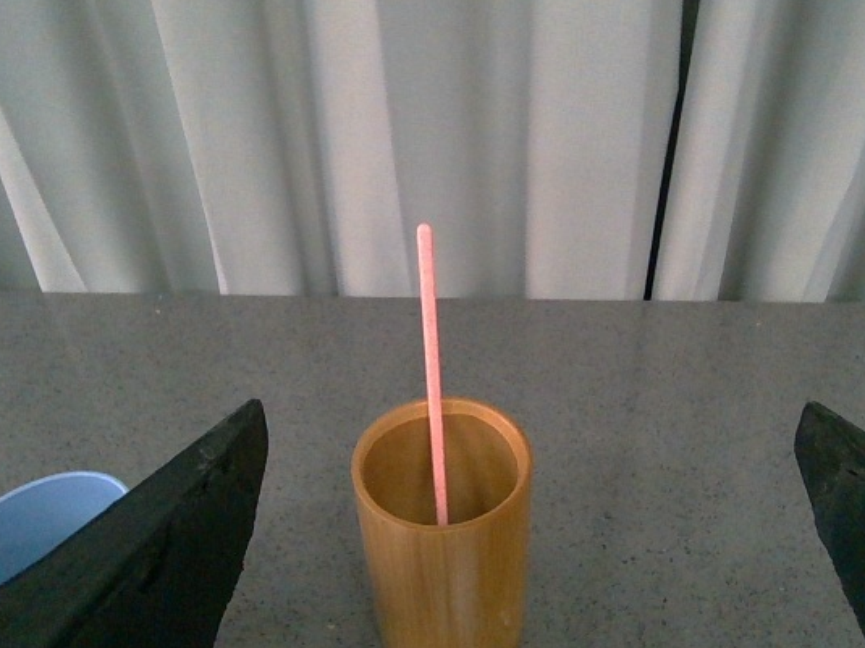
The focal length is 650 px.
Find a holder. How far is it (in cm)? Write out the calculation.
Position in the image: (442, 550)
Endpoints: (359, 525), (527, 525)
Apparent size = 527 - 359 = 168 px
True size ~ 7.2 cm
Distance = focal length * true size / apparent size = 650 * 7.2 / 168 = 27.9 cm
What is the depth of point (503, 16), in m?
0.54
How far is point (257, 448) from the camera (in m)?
0.10
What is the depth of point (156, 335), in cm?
59.2
